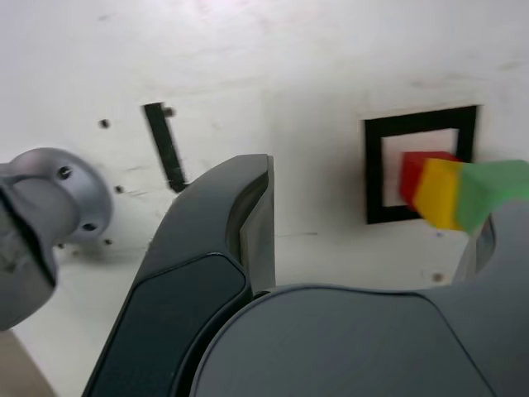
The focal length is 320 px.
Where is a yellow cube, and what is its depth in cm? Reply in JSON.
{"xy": [436, 194], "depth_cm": 23.7}
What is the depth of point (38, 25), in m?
0.268
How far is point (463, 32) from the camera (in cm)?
24.7
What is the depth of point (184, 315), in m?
0.065
